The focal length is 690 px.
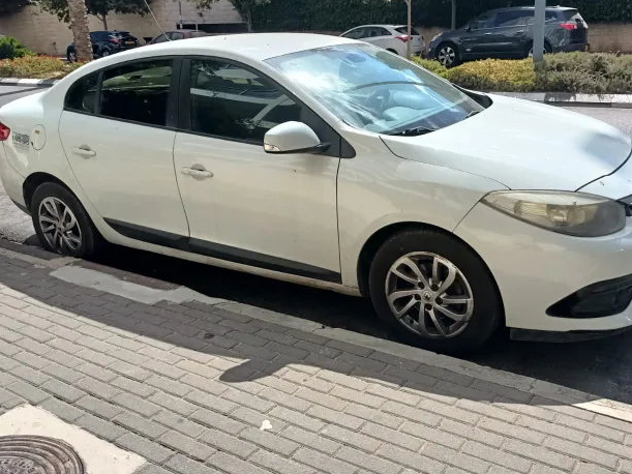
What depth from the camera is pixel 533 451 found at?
8.92 feet

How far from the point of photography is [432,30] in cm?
2846

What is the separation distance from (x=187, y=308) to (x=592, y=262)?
238cm

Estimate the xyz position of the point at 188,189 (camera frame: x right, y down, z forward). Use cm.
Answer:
(-80, -30, 438)

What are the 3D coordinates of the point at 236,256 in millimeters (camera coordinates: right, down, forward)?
(-496, 119, 4328)

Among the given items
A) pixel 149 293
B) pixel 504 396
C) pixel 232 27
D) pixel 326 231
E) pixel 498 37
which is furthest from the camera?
pixel 232 27

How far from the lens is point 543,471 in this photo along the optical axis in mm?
2605

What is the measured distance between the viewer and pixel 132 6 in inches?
1459

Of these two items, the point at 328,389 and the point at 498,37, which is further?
the point at 498,37

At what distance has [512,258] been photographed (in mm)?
3269

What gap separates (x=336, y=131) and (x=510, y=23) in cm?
1869

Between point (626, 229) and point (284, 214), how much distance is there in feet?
6.03

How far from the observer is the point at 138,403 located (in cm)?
327

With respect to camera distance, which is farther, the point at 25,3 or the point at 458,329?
the point at 25,3

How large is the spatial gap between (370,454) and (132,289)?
239 centimetres

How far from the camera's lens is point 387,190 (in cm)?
354

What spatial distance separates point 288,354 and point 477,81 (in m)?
11.8

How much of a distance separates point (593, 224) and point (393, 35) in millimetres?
20548

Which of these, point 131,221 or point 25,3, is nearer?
point 131,221

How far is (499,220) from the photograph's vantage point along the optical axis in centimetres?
327

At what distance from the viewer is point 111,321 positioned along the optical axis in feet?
13.7

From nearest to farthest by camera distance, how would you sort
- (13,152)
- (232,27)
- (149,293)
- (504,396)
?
(504,396) → (149,293) → (13,152) → (232,27)

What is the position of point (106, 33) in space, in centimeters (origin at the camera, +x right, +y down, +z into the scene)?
(-972, -944, 3221)
